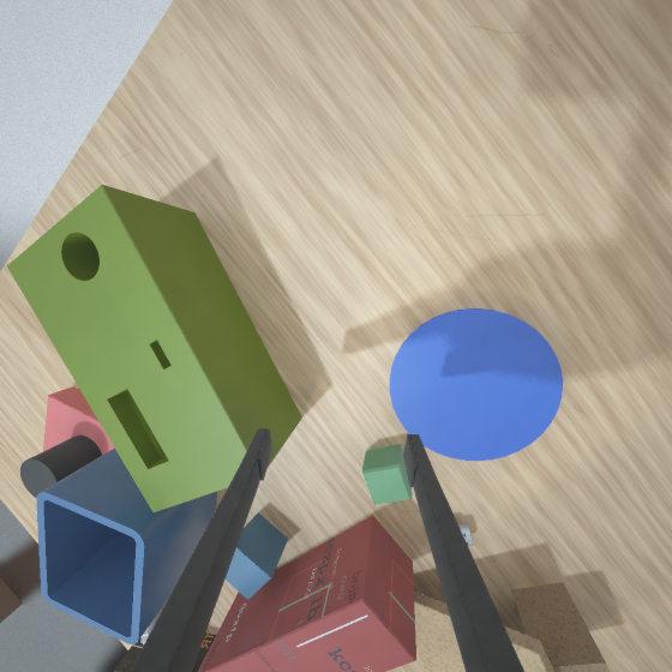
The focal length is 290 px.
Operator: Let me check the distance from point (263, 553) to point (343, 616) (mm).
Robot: 76mm
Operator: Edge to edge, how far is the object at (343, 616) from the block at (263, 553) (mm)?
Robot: 11mm
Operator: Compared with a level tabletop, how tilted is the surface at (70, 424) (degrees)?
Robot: 0 deg
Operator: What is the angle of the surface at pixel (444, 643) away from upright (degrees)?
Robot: 63 deg
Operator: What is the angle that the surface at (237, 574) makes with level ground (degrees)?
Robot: 0 deg
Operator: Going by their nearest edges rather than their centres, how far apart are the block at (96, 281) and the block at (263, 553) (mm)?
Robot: 59mm
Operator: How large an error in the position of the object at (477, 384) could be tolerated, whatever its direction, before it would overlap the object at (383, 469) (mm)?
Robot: 11mm
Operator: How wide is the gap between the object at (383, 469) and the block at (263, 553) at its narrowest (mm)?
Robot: 94mm
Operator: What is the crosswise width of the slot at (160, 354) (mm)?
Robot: 6mm
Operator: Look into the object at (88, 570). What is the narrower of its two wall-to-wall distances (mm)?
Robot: 65mm
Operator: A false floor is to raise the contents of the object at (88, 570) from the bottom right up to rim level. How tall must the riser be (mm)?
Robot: 67mm
